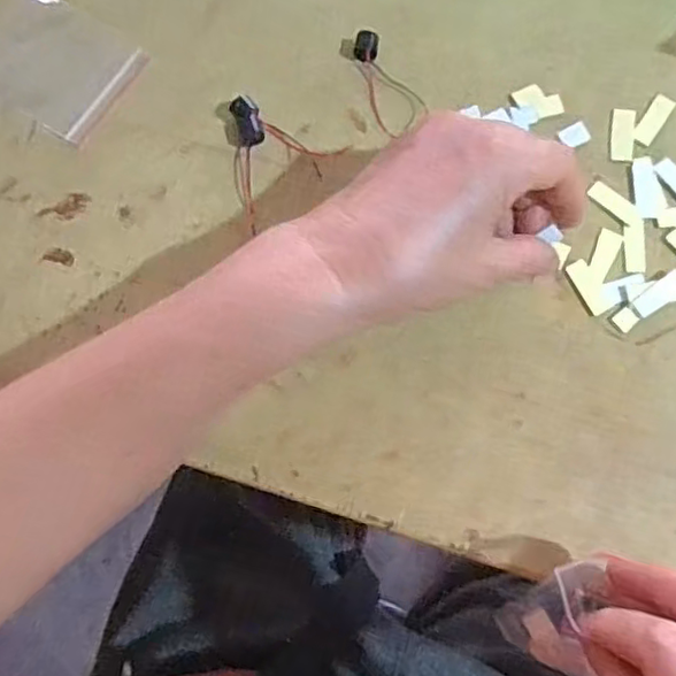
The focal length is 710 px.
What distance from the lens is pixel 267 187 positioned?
0.358m

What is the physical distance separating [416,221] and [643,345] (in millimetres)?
140

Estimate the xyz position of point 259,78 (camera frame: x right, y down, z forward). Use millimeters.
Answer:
(-38, -129, 374)

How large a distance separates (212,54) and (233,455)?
0.206 m

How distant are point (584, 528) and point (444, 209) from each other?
15.7cm

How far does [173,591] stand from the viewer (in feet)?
1.597

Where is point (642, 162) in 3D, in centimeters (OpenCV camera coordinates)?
(15.3, -8.7, 35.0)

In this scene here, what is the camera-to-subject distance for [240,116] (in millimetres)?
363

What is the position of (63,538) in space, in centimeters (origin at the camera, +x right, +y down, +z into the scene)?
(-10.8, 8.0, 28.4)

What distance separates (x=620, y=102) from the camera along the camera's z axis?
1.180 feet

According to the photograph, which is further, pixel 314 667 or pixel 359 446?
pixel 314 667

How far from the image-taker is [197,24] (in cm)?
38.7

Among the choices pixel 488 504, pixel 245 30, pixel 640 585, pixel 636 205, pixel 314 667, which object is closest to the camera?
pixel 640 585

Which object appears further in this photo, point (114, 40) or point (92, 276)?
point (114, 40)

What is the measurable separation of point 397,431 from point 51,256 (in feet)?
0.611

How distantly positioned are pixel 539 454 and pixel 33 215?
0.270m

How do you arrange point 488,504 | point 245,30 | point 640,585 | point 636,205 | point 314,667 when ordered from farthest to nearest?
point 314,667 → point 245,30 → point 636,205 → point 488,504 → point 640,585

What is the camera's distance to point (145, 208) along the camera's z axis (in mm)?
361

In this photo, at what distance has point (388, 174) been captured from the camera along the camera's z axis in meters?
0.279

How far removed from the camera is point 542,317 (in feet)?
1.094

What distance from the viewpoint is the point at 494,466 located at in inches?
12.47

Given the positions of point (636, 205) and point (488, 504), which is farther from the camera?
point (636, 205)

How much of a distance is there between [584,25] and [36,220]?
29.6 cm
